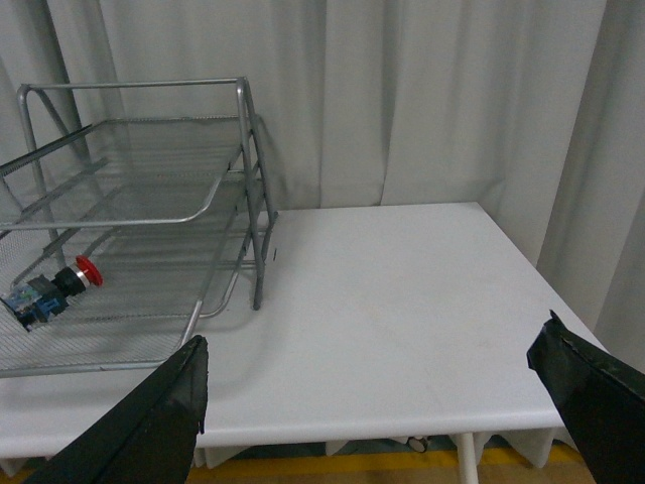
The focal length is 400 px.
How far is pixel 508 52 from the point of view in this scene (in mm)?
632

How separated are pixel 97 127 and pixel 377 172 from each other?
47.3 cm

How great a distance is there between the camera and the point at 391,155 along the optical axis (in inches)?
28.01

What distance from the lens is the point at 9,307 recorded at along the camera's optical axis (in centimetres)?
36.3

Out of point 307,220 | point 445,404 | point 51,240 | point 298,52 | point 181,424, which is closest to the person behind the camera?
point 181,424

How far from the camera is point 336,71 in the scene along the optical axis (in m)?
0.633

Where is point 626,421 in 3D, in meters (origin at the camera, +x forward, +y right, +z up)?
(0.073, 0.056, -0.032)

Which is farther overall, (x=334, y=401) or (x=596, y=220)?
(x=596, y=220)

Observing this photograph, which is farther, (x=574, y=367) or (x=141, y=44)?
(x=141, y=44)

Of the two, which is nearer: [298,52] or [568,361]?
[568,361]

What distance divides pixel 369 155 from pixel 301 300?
0.316 meters

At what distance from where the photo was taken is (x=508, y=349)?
0.449m

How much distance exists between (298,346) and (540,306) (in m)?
0.313

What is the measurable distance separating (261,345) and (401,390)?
0.166m

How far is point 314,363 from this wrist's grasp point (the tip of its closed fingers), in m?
0.355

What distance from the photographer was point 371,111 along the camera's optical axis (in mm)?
672

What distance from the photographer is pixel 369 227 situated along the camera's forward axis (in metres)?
0.701

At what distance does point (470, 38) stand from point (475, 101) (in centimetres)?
9.8

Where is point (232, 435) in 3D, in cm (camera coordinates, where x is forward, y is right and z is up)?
(36.9, -8.4, -17.4)

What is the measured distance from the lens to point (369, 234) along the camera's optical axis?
0.680 meters

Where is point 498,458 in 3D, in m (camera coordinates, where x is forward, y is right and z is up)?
(0.944, 0.416, -0.502)

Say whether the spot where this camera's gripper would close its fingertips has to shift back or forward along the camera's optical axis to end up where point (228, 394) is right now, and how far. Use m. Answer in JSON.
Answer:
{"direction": "forward", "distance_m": 0.306}

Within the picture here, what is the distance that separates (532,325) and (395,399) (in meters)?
0.210

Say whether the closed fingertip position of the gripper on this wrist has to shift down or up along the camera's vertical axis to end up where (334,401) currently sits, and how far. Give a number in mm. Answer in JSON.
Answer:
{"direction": "down", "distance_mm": 131}

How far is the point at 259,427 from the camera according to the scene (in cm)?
37.4

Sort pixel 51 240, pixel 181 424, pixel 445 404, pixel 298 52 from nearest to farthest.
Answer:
pixel 181 424
pixel 445 404
pixel 51 240
pixel 298 52

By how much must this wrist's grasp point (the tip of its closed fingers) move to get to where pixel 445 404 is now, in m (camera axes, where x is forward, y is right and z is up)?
(0.287, 0.111, -0.131)
